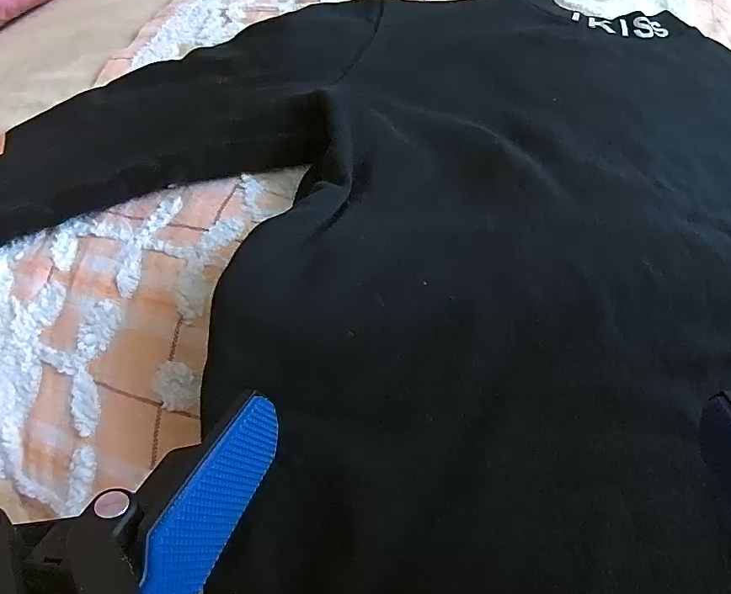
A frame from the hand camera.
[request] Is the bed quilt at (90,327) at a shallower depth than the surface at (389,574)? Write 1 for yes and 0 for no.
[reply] 0
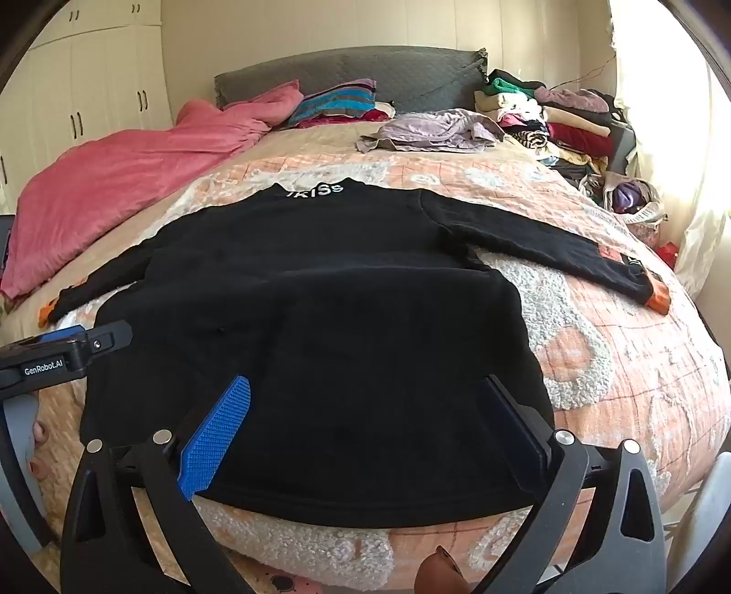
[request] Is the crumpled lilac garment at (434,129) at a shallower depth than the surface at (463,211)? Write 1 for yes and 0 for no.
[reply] 0
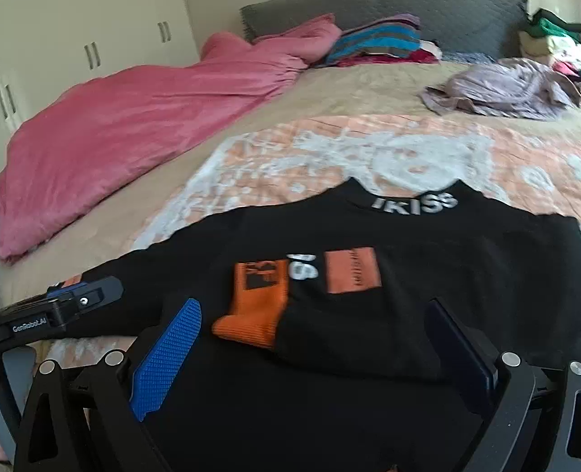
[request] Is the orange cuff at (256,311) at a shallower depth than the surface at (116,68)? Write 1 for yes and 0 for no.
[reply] 1
